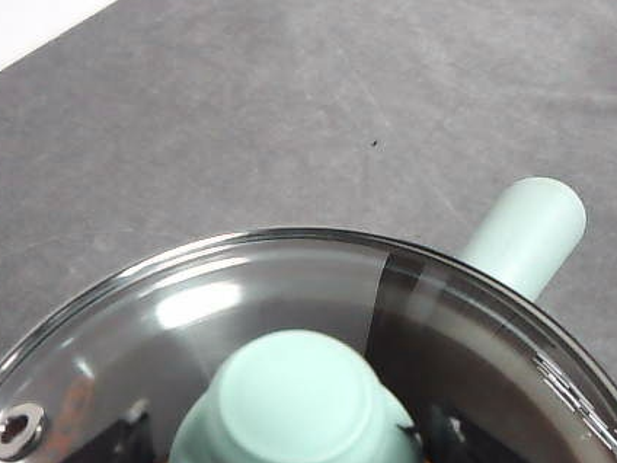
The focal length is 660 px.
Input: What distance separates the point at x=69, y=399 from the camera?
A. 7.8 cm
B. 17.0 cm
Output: B. 17.0 cm
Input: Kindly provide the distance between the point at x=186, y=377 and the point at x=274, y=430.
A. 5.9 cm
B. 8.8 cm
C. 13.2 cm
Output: B. 8.8 cm
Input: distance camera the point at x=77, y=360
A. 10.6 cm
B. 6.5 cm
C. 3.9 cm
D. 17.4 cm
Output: D. 17.4 cm
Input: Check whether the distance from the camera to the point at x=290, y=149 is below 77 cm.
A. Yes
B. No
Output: A. Yes
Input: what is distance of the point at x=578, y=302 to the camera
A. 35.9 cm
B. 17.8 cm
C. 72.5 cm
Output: A. 35.9 cm
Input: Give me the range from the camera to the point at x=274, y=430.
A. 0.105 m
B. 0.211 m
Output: A. 0.105 m
